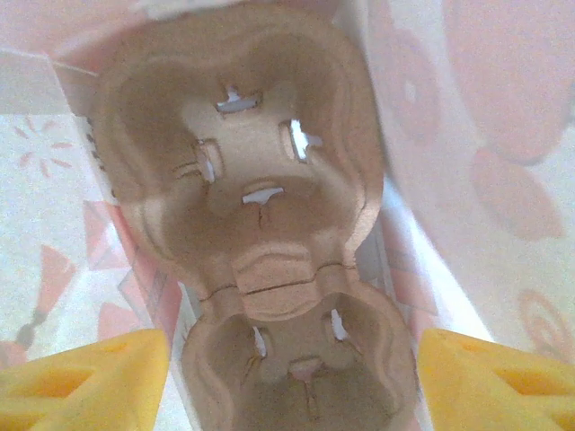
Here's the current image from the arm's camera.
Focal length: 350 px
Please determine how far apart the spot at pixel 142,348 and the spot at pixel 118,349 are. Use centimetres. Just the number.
0.5
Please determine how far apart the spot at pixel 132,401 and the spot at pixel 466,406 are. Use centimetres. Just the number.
6.9
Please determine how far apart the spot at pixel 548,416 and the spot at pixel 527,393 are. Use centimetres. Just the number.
1.6
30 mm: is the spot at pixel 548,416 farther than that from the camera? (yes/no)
Yes
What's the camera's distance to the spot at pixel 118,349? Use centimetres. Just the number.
7.8
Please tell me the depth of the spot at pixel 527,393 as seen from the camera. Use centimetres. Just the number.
7.0
